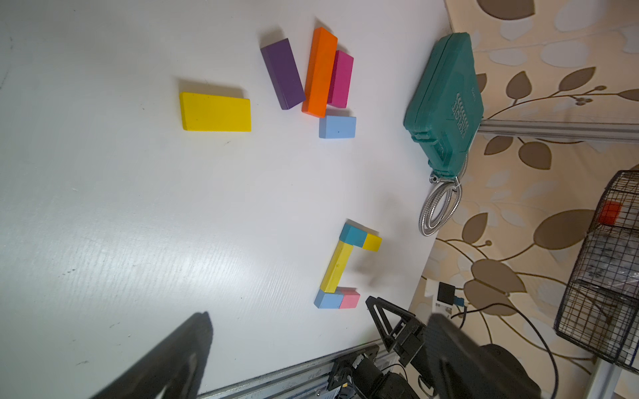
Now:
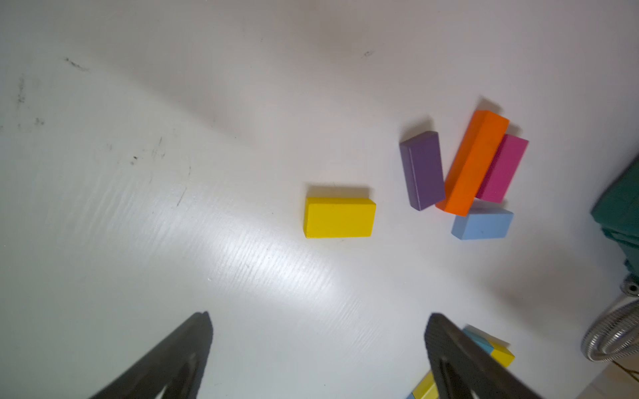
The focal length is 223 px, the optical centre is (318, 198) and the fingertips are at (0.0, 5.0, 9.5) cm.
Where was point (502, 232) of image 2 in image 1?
[352, 133]
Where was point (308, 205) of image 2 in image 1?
[182, 97]
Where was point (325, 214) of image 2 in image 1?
[203, 107]
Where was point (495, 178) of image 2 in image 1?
[337, 87]
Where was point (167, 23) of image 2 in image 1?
out of view
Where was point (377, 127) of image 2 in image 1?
[236, 31]
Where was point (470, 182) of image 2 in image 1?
[320, 88]
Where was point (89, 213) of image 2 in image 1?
out of view
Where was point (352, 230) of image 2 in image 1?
[232, 124]
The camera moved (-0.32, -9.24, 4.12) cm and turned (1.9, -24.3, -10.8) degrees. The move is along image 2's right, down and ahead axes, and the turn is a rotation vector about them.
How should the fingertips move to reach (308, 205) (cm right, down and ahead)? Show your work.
Match in image 1: (182, 97)
Lens distortion: small
Without the rotation = (182, 97) rotated by (-1.9, 24.3, 10.8) degrees = (308, 106)
Disparity in y = 106 − 205 = -99 px
Pixels from centre = 106 − 198 = -92 px
Depth = (focal length × move down − pixels from centre × move ahead) / disparity = (223 × (-9.24) − (-92) × 4.12) / (-99) = (-2060.52 − (-379.04)) / (-99) = -1681.48 / (-99) = 17.0 cm
Right of the camera = (x − centre x) × depth / focal length = (308 − 318) × 17.0 / 223 = -0.8 cm
Down from the camera = (y − centre y) × depth / focal length = (205 − 198) × 17.0 / 223 = 0.5 cm
From the fingertips = (right, down, depth) − fingertips = (-0.8, 0.5, 17.0) − (0.0, 5.0, 9.5) = (-0.8, -4.5, 7.5) cm
Between the fingers? no
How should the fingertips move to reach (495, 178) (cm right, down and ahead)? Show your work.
Match in image 1: (337, 87)
Lens distortion: small, but non-square pixels can throw off triangulation
Estimated depth ≈ 21.2 cm
Right of the camera = (x − centre x) × depth / focal length = (495 − 318) × 21.2 / 223 = 16.8 cm
Down from the camera = (y − centre y) × depth / focal length = (178 − 198) × 21.2 / 223 = -1.9 cm
From the fingertips = (right, down, depth) − fingertips = (16.8, -1.9, 21.2) − (0.0, 5.0, 9.5) = (16.8, -6.9, 11.7) cm
Between the fingers? no
